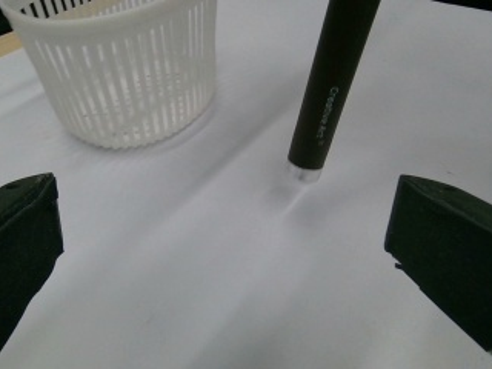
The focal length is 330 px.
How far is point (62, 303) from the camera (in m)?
0.16
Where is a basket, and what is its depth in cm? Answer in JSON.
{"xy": [122, 53], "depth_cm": 17.4}
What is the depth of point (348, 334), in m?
0.15
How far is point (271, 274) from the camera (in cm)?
16.7
